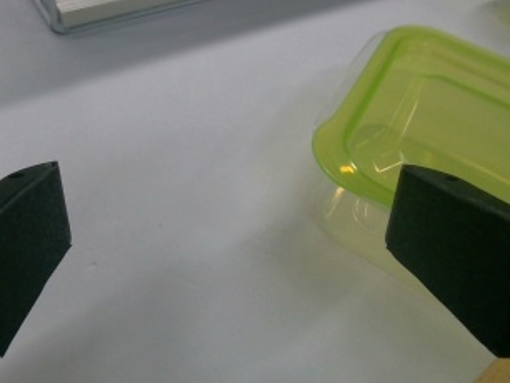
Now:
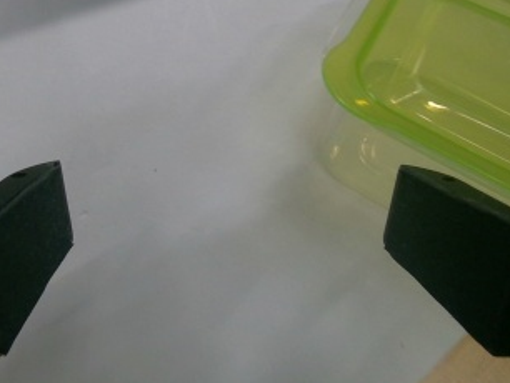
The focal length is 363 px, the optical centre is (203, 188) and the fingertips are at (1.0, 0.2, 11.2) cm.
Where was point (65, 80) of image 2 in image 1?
[82, 137]
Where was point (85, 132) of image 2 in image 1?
[97, 186]
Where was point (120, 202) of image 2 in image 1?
[126, 253]
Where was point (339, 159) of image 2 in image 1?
[332, 217]
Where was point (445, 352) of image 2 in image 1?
out of view
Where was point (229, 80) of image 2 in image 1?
[231, 140]
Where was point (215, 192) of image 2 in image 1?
[215, 245]
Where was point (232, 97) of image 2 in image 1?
[233, 156]
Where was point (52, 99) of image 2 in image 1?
[69, 154]
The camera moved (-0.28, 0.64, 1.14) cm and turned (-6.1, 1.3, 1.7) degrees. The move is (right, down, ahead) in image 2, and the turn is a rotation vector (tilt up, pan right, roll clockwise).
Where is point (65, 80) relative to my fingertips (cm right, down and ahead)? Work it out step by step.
Match in image 1: (82, 137)
Lens distortion: small
Without the rotation = (82, 137) rotated by (6.1, -1.3, -1.7) degrees = (68, 100)
Shift in y = 100 - 80 = 20 px
Pixels from centre = 100 - 188 = -88 px
Depth = (focal length * move down - pixels from centre * move ahead) / shift = (363 * 0.64 - (-88) * 1.14) / 20 = (232.32 - (-100.32)) / 20 = 332.64 / 20 = 16.6 cm
Right of the camera = (x - centre x) * depth / focal length = (65 - 203) * 16.6 / 363 = -6.3 cm
Down from the camera = (y - centre y) * depth / focal length = (80 - 188) * 16.6 / 363 = -4.9 cm
From the fingertips = (right, down, depth) - fingertips = (-6.3, -4.9, 16.6) - (1.0, 0.2, 11.2) = (-7.3, -5.1, 5.4) cm
Would the fingertips close on that exact spot? no
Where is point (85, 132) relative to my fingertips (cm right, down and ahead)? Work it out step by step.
Match in image 1: (97, 186)
Lens distortion: small
Without the rotation = (97, 186) rotated by (6.1, -1.3, -1.7) degrees = (87, 150)
Shift in y = 150 - 132 = 18 px
Pixels from centre = 150 - 188 = -38 px
Depth = (focal length * move down - pixels from centre * move ahead) / shift = (363 * 0.64 - (-38) * 1.14) / 18 = (232.32 - (-43.32)) / 18 = 275.64 / 18 = 15.3 cm
Right of the camera = (x - centre x) * depth / focal length = (85 - 203) * 15.3 / 363 = -5.0 cm
Down from the camera = (y - centre y) * depth / focal length = (132 - 188) * 15.3 / 363 = -2.4 cm
From the fingertips = (right, down, depth) - fingertips = (-5.0, -2.4, 15.3) - (1.0, 0.2, 11.2) = (-6.0, -2.6, 4.1) cm
Would the fingertips close on that exact spot? no
